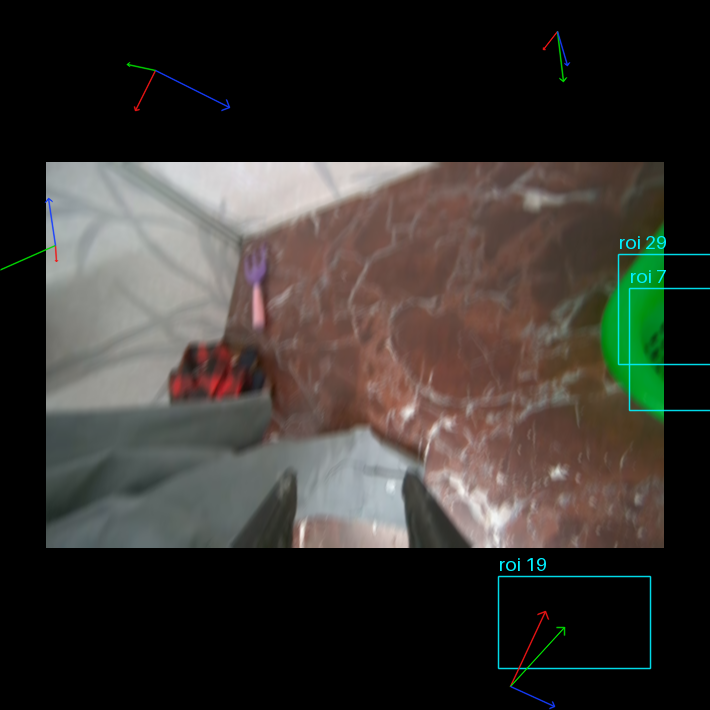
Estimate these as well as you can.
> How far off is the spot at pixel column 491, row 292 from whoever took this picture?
The spot at pixel column 491, row 292 has a depth from the camera of 27.5 centimeters.
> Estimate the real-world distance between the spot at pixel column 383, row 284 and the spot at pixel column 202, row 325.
The distance from the spot at pixel column 383, row 284 to the spot at pixel column 202, row 325 is 56.9 centimeters.
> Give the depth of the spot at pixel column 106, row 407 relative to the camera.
The z-distance from the camera to the spot at pixel column 106, row 407 is 49.8 centimeters.
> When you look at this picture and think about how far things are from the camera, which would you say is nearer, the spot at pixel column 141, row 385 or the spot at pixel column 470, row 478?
Looking at the spot at pixel column 141, row 385 and the spot at pixel column 470, row 478, the camera sits closer to the spot at pixel column 470, row 478.
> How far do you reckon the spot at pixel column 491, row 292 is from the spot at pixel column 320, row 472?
The spot at pixel column 491, row 292 and the spot at pixel column 320, row 472 are 31.3 centimeters apart.
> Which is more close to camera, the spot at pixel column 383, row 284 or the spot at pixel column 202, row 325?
Weighing the spot at pixel column 383, row 284 against the spot at pixel column 202, row 325 for camera distance, the nearer is the spot at pixel column 383, row 284.
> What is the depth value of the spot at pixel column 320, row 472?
The distance between the camera and the spot at pixel column 320, row 472 comes out to 29.4 centimeters.
